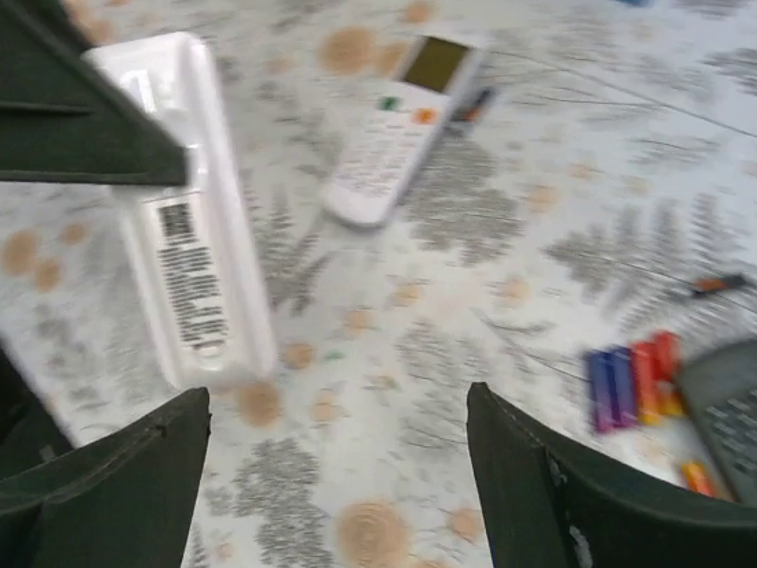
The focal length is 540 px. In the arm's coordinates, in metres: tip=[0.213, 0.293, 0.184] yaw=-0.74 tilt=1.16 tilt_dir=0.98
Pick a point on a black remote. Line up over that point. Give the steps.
Black remote: at (730, 388)
Spot straight below the gripper: (434, 442)
Gap right in the picture ≈ 0.140 m
Gap up in the picture ≈ 0.020 m
Picture right, in the arm's axes = (cos(yaw), sin(yaw)) = (cos(-0.74), sin(-0.74)) = (0.738, -0.674)
Picture up, in the arm's axes = (-sin(yaw), cos(yaw)) = (0.674, 0.738)
Move = gap right × picture right + gap up × picture up = 0.140 × (0.738, -0.674) + 0.020 × (0.674, 0.738) = (0.117, -0.080) m
New position = tip + move = (0.213, 0.293) + (0.117, -0.080) = (0.330, 0.213) m
Distance to move = √(0.117² + (-0.080)²) = 0.142 m
Already lined up (within 0.02 m)? 0.142 ≥ 0.02, so no
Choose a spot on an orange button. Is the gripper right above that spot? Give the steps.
Orange button: at (426, 115)
Spot straight below the gripper: (434, 442)
Gap right in the picture ≈ 0.007 m
Gap up in the picture ≈ 0.192 m
Picture right, in the arm's axes = (cos(yaw), sin(yaw)) = (cos(-0.74), sin(-0.74)) = (0.738, -0.674)
Picture up, in the arm's axes = (-sin(yaw), cos(yaw)) = (0.674, 0.738)
Move = gap right × picture right + gap up × picture up = 0.007 × (0.738, -0.674) + 0.192 × (0.674, 0.738) = (0.135, 0.137) m
New position = tip + move = (0.213, 0.293) + (0.135, 0.137) = (0.348, 0.430) m
Distance to move = √(0.135² + 0.137²) = 0.192 m
Lined up (within 0.02 m)? 0.192 ≥ 0.02, so no
